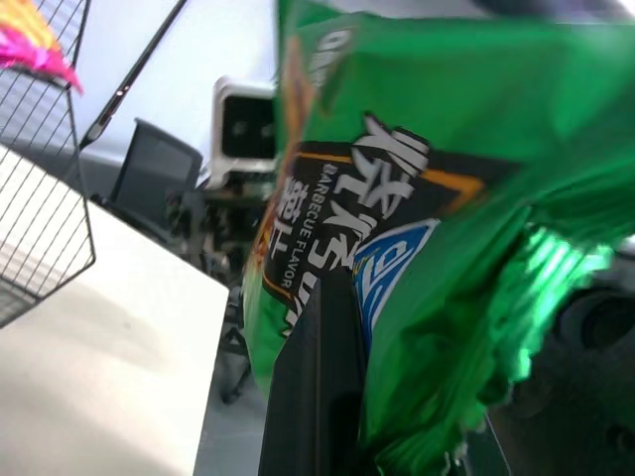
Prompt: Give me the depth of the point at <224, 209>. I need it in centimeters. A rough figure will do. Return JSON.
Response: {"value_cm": 23}

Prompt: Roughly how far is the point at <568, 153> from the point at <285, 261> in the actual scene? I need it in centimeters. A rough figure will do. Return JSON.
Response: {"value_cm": 8}

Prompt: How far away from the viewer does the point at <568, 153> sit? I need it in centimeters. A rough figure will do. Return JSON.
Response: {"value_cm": 6}

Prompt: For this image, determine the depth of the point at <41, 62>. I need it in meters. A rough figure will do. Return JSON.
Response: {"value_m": 0.30}

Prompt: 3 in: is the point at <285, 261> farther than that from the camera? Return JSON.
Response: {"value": true}

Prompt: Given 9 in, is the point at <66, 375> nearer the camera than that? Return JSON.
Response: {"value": false}

